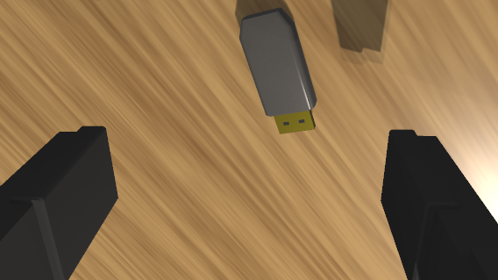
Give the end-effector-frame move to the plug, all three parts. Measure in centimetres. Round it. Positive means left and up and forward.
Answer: -1, +2, +3
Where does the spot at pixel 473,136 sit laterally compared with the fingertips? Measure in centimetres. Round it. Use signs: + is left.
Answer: -8
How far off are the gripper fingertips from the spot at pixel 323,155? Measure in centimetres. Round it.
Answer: 5
